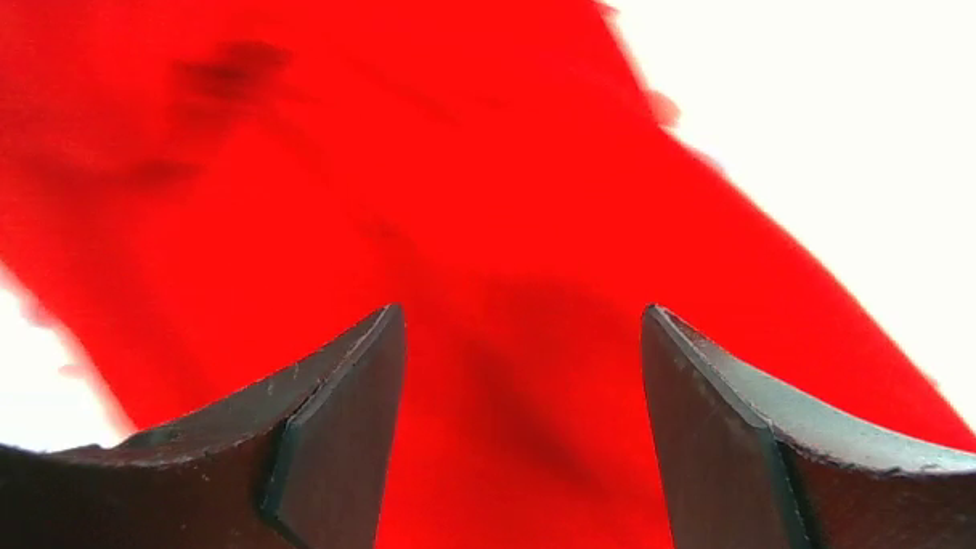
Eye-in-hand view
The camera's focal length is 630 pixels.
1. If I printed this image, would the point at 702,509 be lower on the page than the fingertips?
Yes
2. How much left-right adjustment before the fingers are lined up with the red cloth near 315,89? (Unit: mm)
64 mm left
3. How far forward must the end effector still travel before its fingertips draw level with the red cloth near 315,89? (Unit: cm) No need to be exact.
Approximately 8 cm
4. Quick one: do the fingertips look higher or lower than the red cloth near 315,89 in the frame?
Lower
